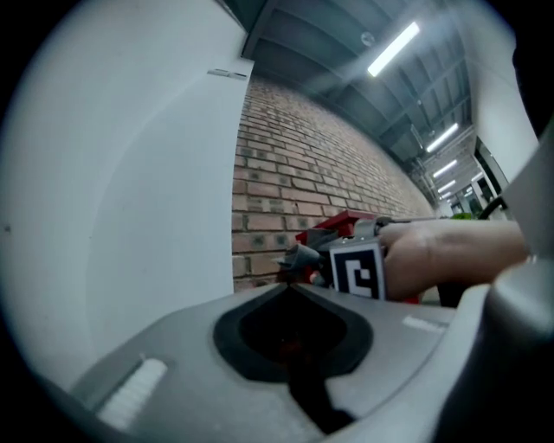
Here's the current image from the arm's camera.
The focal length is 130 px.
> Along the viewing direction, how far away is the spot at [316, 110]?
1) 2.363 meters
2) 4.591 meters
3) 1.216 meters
3) 1.216 meters
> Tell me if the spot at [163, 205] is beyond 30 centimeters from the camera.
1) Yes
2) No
2) No
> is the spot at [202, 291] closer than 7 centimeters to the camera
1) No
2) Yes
1) No
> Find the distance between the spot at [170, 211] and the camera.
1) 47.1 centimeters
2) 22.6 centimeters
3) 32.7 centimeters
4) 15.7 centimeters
4) 15.7 centimeters
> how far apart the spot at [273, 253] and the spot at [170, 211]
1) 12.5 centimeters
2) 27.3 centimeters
2) 27.3 centimeters
